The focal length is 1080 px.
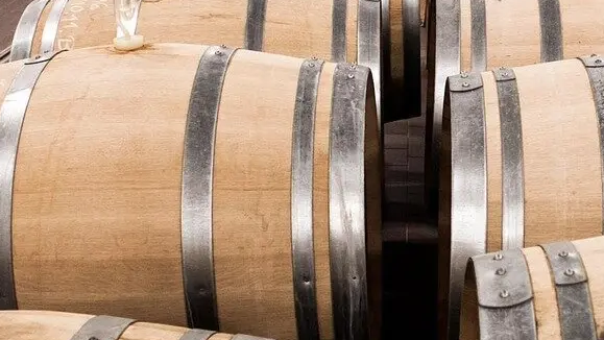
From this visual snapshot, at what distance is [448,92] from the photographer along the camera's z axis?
2.75 m

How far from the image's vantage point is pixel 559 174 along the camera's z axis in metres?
2.44

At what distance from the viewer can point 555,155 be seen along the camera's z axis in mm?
2468

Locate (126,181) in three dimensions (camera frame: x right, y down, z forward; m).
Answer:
(-0.40, 0.03, 2.52)

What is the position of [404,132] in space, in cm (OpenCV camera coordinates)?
(56, -20, 589)

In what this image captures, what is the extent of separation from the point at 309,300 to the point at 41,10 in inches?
69.8

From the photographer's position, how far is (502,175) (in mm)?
2472

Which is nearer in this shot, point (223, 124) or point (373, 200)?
point (223, 124)

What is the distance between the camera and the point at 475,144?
2.53m

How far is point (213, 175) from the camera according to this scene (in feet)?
8.29

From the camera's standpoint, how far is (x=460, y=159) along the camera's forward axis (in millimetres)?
2511

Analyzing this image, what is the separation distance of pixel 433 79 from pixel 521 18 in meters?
0.37

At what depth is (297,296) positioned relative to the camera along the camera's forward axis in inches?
99.0

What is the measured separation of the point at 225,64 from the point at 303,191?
1.53 ft

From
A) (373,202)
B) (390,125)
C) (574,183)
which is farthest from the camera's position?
(390,125)

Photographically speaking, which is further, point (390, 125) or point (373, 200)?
point (390, 125)

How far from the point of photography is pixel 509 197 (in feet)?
8.02

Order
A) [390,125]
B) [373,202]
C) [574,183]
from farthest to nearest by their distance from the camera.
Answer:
[390,125]
[373,202]
[574,183]

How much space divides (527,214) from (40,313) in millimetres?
1076

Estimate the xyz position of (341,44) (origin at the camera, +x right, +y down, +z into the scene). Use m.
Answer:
(0.13, -0.41, 3.55)

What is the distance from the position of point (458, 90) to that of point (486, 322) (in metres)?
1.04

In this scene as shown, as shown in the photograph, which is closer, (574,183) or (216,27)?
(574,183)

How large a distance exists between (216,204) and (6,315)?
1.85 ft
